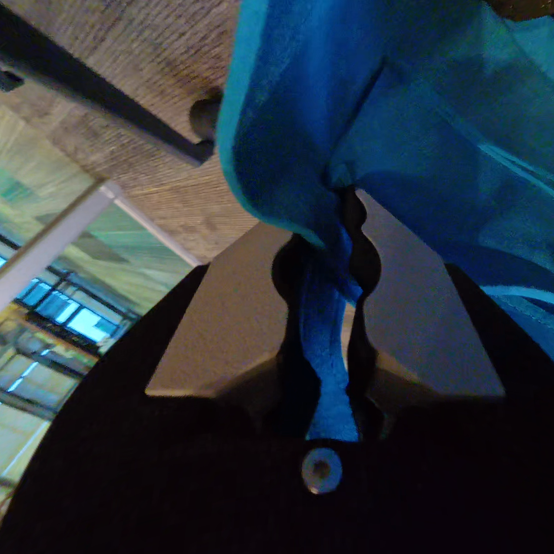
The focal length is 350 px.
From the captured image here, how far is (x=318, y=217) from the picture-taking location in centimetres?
10.9

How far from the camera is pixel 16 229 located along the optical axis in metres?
3.253

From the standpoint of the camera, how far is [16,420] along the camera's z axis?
4.175 metres

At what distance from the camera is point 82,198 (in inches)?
39.82

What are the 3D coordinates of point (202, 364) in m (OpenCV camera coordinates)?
(-0.014, 0.016, 0.073)

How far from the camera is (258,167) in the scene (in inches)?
3.33

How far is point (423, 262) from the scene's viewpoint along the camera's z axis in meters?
0.090

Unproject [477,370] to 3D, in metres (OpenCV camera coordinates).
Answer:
(0.039, 0.018, 0.066)

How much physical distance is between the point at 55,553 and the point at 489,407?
2.54 inches

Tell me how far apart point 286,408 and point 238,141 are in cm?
7.1

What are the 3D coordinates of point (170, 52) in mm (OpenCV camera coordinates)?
(-140, -300, 454)

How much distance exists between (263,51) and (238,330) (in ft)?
0.185

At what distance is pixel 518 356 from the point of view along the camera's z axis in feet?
0.219

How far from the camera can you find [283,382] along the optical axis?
7.7 centimetres

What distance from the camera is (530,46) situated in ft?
0.402

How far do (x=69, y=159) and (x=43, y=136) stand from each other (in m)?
0.080
